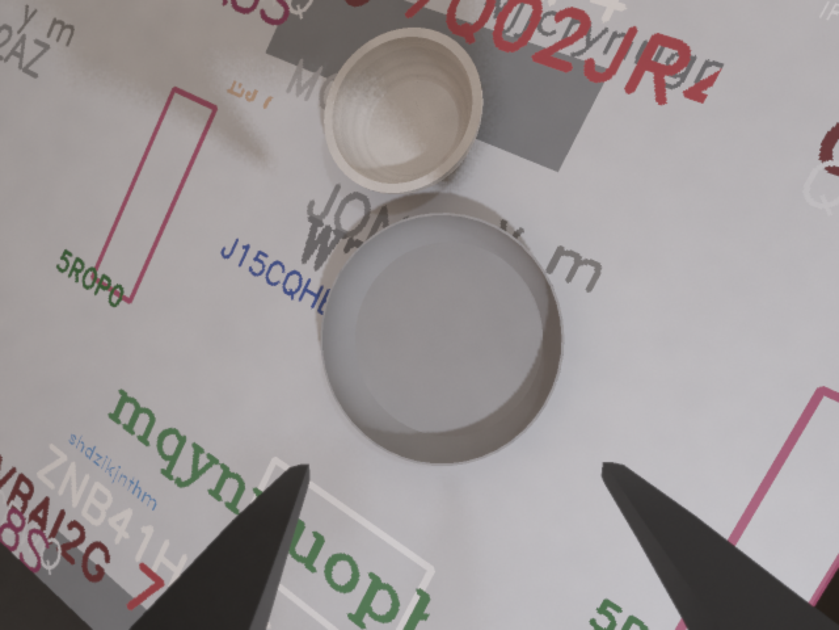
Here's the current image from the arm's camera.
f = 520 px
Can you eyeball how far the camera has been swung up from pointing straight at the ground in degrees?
18
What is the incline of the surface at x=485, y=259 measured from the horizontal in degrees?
1
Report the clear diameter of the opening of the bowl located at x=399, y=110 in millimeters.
72
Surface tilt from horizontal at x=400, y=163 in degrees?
0
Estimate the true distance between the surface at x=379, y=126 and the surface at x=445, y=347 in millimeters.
123
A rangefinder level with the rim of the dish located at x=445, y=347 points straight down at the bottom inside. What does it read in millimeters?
19
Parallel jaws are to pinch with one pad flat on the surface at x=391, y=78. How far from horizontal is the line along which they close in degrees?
45
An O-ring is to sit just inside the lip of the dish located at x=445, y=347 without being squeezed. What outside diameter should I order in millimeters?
117
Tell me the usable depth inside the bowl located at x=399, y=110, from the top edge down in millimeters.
20
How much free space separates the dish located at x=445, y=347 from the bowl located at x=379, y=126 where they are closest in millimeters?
12
